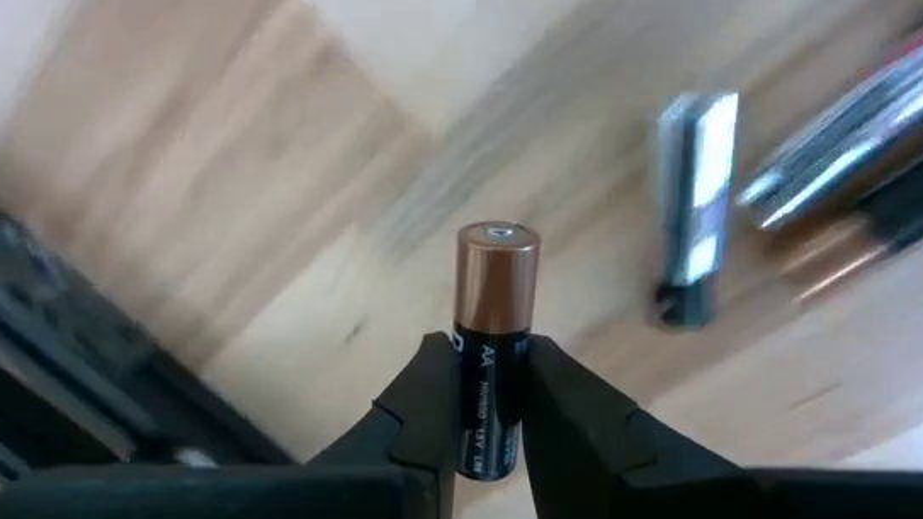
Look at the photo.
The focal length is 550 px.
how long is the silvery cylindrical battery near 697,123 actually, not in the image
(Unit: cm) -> 5.1
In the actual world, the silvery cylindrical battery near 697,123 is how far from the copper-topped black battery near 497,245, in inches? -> 2.0
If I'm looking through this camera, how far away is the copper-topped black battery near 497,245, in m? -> 0.084
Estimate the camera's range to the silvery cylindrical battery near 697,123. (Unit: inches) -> 4.1
